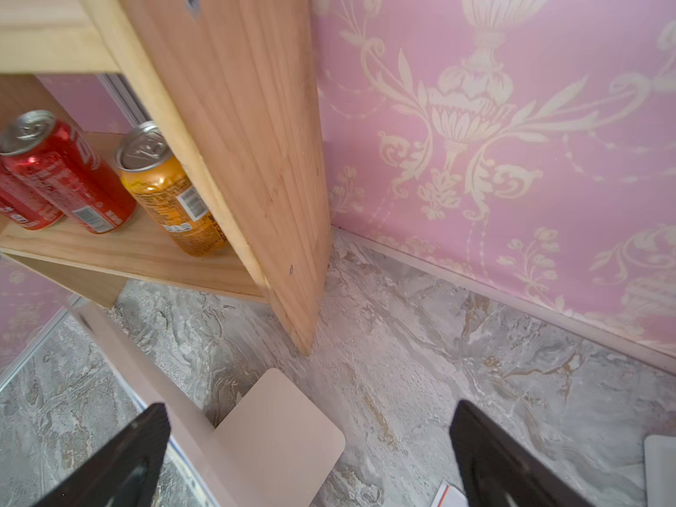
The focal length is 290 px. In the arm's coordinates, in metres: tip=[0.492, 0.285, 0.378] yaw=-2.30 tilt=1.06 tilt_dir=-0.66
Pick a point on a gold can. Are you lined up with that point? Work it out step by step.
Gold can: at (154, 178)
Spot straight below the gripper: (337, 453)
Gap right in the image ≈ -0.120 m
Gap up in the image ≈ 0.152 m
Image right, in the arm's axes = (cos(yaw), sin(yaw)) = (cos(-2.30), sin(-2.30)) = (-0.666, -0.746)
Image up, in the arm's axes = (-sin(yaw), cos(yaw)) = (0.746, -0.666)
Move = gap right × image right + gap up × image up = -0.120 × (-0.666, -0.746) + 0.152 × (0.746, -0.666) = (0.193, -0.012) m
Target = tip + move = (0.492, 0.285) + (0.193, -0.012) = (0.685, 0.273) m
Length of the move = √(0.193² + (-0.012)²) = 0.193 m
Lined up (within 0.02 m)? 0.193 ≥ 0.02, so no
